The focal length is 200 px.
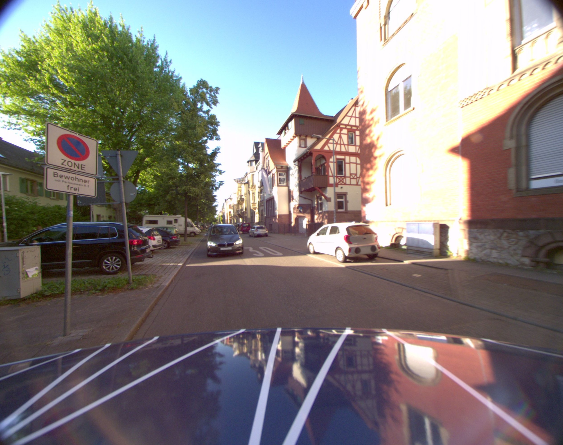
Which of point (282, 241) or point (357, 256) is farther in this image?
point (282, 241)

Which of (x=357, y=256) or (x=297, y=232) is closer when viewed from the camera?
(x=357, y=256)

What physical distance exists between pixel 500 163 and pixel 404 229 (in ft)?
12.9

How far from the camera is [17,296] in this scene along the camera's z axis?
13.2 ft

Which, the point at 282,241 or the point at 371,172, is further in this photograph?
the point at 282,241

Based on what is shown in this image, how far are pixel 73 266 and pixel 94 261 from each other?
53 cm

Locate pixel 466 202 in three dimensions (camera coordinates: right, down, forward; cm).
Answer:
(612, -66, 686)

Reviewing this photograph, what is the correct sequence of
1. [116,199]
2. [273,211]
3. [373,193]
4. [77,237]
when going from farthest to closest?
[273,211], [373,193], [77,237], [116,199]

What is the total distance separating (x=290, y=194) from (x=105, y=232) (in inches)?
894

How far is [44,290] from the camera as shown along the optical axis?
4.94 meters

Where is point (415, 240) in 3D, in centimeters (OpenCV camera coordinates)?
(530, 72, 819)

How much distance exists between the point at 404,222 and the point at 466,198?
268 centimetres

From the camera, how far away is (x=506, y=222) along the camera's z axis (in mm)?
5931

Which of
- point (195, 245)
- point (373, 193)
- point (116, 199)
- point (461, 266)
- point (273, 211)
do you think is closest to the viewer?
point (116, 199)

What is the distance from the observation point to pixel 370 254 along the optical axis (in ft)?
24.6

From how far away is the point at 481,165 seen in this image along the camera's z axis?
21.2ft

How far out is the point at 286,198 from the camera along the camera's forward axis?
27.7 metres

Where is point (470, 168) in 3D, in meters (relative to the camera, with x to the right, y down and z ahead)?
(6.13, -1.74, 6.73)

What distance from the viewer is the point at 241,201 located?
55.4m

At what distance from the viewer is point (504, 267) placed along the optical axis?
595cm

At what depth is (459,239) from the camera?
7036 millimetres

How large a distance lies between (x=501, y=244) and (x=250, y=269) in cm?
777

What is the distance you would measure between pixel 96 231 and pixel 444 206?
11976mm
